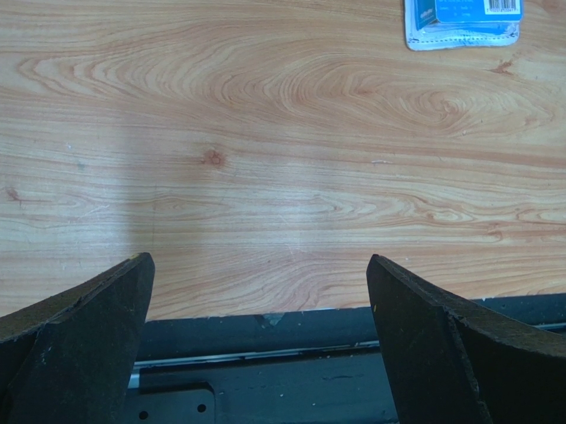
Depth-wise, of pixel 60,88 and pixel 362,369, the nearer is pixel 60,88.
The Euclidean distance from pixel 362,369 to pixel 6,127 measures 31.3 centimetres.
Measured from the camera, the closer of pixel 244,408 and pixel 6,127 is pixel 6,127.
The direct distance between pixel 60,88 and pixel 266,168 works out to 14.6 centimetres.
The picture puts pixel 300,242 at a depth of 29.4 centimetres.
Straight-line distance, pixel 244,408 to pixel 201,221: 14.7 centimetres.
